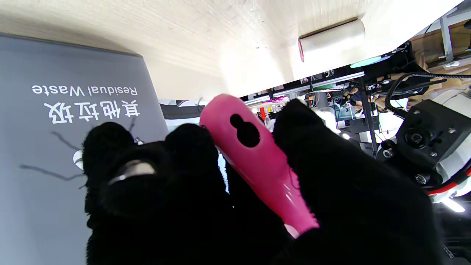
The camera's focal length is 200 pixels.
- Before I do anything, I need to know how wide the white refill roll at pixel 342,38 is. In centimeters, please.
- 4.3 cm.
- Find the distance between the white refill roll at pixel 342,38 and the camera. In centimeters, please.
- 36.3 cm.
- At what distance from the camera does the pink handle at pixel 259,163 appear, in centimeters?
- 10.1 cm.
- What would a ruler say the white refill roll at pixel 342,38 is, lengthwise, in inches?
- 4.6 in.
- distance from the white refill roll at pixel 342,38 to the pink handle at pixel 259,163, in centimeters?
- 37.7 cm.
